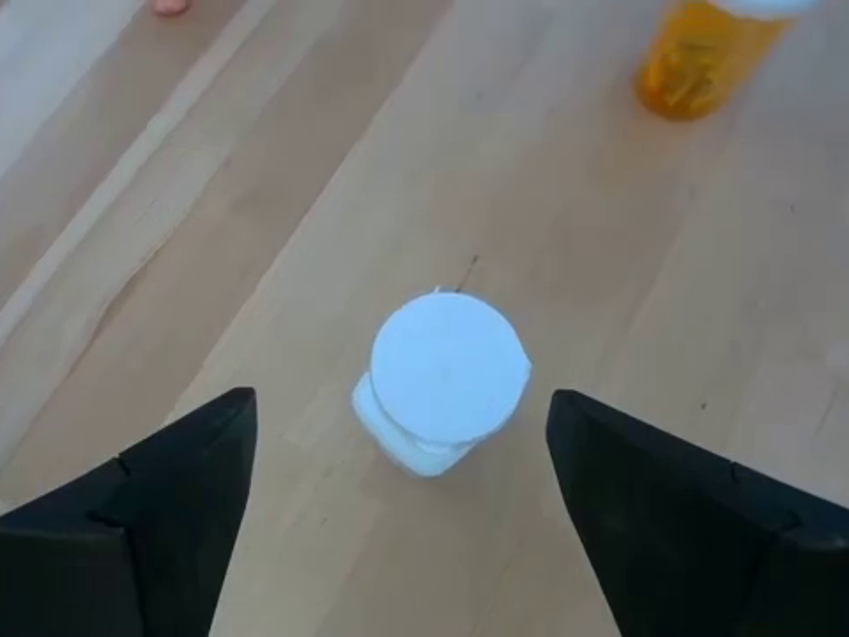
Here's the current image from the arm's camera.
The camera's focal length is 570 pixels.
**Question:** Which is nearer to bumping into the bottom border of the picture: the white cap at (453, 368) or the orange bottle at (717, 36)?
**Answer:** the white cap

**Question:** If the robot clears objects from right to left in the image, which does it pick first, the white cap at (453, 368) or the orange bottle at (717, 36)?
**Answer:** the orange bottle

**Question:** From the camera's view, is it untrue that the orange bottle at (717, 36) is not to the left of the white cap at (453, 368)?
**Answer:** no

